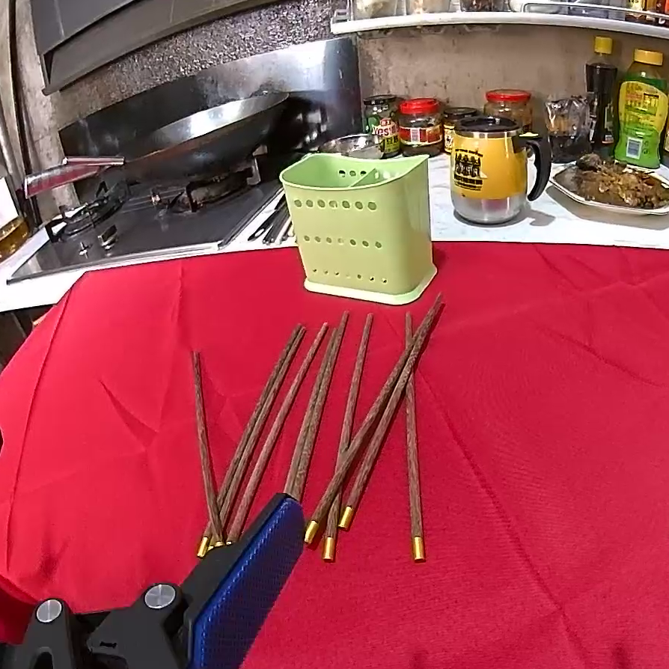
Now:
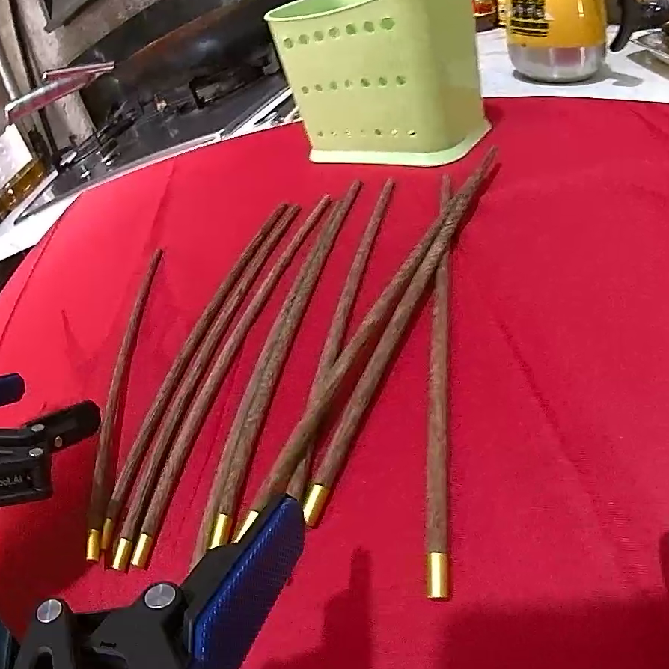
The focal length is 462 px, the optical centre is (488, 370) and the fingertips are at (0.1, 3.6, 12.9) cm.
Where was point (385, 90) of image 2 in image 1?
[366, 249]
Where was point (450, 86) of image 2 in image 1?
[412, 248]
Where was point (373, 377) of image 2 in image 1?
[372, 457]
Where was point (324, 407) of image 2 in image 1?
[344, 473]
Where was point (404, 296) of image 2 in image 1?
[388, 403]
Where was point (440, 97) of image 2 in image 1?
[405, 258]
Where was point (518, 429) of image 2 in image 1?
[467, 497]
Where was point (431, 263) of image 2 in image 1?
[403, 380]
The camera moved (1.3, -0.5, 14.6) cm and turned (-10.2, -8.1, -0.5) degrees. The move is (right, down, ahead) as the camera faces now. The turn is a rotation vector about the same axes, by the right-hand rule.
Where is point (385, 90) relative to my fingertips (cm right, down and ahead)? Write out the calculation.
In image 1: (366, 249)
Lens distortion: too large to triangulate
Depth by eye ≈ 26.1 cm
Right of the camera ≈ -6.9 cm
Down from the camera ≈ -18.6 cm
Offset = (right, down, depth) - fingertips = (-6.9, -18.6, 26.1) - (0.1, 3.6, 12.9) = (-7.0, -22.2, 13.2) cm
Between the fingers? no
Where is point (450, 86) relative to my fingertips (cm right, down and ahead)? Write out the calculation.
In image 1: (412, 248)
Lens distortion: too large to triangulate
Depth by eye ≈ 26.5 cm
Right of the camera ≈ -2.5 cm
Down from the camera ≈ -18.9 cm
Offset = (right, down, depth) - fingertips = (-2.5, -18.9, 26.5) - (0.1, 3.6, 12.9) = (-2.6, -22.5, 13.6) cm
Between the fingers? no
